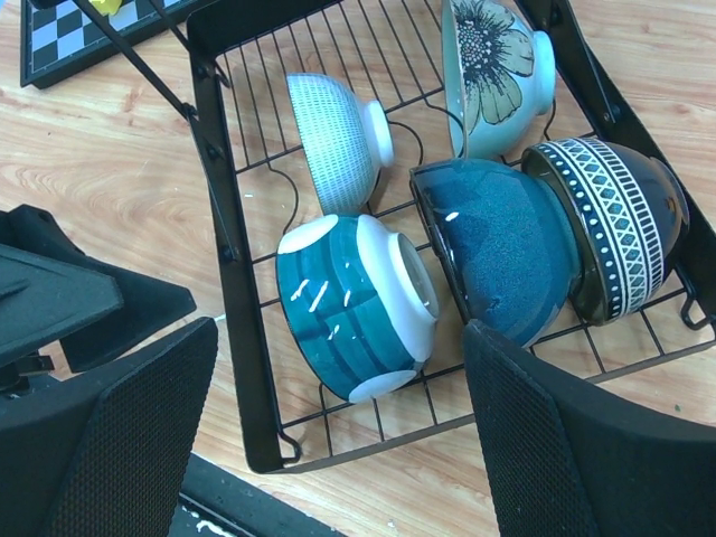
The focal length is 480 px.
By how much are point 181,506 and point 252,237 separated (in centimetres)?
21.6

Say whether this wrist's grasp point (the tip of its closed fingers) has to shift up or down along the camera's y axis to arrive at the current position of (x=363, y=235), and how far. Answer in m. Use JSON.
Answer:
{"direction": "up", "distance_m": 0.037}

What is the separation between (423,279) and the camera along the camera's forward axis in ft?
0.954

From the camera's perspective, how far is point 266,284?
39.8cm

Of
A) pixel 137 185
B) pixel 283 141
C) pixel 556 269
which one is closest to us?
pixel 556 269

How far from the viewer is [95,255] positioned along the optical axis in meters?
0.458

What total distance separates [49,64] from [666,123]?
0.634 meters

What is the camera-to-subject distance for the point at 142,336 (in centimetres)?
24.6

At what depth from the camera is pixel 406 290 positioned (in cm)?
25.7

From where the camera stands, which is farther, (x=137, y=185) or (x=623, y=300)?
(x=137, y=185)

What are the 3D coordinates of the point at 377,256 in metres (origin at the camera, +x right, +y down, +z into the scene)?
(0.010, -0.006, 0.256)

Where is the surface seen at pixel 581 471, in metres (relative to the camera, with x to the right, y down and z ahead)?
(0.033, 0.030, 0.071)

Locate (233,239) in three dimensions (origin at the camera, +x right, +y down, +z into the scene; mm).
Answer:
(-95, -22, 366)

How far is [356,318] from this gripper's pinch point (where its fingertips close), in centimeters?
9.6

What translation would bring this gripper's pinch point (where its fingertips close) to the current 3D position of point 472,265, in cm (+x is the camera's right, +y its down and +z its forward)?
(6.1, -2.0, 8.0)

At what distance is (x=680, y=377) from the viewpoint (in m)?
0.298

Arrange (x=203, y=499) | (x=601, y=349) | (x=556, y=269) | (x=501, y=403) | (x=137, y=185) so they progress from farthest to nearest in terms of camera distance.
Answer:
(x=137, y=185)
(x=203, y=499)
(x=601, y=349)
(x=556, y=269)
(x=501, y=403)

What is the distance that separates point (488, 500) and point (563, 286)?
14.9 centimetres

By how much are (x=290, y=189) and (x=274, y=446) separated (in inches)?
8.54

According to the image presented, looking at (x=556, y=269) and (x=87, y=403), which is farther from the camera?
(x=556, y=269)

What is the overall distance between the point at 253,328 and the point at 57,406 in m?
0.259

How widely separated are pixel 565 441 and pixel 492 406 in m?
0.041

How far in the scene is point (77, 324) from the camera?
0.181 meters

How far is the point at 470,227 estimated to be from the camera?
0.236 meters

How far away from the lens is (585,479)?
0.070 m

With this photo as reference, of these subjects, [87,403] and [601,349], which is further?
[601,349]

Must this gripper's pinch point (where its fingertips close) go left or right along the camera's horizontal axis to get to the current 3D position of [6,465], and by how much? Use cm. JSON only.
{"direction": "left", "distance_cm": 3.9}
